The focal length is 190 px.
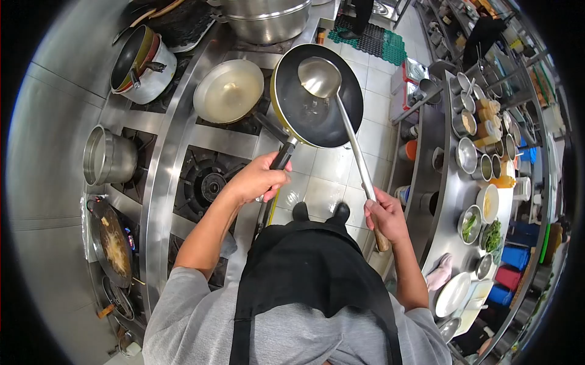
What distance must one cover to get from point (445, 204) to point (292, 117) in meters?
0.695

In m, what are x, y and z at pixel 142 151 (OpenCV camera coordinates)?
(-0.659, -0.121, 0.629)

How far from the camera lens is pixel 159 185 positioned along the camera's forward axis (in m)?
0.648

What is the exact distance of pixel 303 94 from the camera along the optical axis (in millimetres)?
490

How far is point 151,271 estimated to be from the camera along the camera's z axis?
23.24 inches

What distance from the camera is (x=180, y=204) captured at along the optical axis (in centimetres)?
66.6

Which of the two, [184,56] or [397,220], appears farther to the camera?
[184,56]

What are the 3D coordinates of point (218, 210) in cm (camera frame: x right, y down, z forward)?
(-13.9, 6.2, 33.4)

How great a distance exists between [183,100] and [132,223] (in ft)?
1.852

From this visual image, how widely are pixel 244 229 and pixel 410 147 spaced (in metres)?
1.185

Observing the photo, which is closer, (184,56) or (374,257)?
(184,56)

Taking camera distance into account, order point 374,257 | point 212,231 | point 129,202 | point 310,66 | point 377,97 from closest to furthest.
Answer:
point 212,231, point 310,66, point 129,202, point 374,257, point 377,97

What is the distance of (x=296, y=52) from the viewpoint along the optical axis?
424 mm

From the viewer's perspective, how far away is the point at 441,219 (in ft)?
1.876

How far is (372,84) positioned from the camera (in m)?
1.418

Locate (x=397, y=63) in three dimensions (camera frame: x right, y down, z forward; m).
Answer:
(1.068, -1.161, 1.398)

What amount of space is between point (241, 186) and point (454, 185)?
0.828 m

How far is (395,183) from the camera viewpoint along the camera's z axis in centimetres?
121.5

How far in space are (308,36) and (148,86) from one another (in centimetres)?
74.8

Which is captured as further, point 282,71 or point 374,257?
point 374,257

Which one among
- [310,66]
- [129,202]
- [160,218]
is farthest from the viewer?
[160,218]

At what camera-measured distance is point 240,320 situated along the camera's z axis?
0.169 metres

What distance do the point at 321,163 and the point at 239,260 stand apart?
96.7cm
